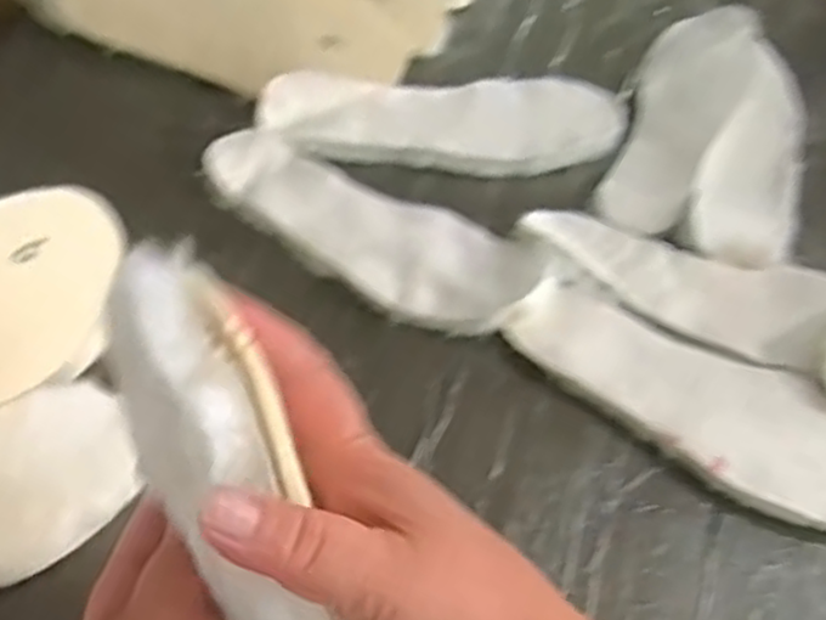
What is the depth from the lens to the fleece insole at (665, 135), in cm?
68.4
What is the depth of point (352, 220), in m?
0.596
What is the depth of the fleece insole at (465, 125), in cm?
66.8
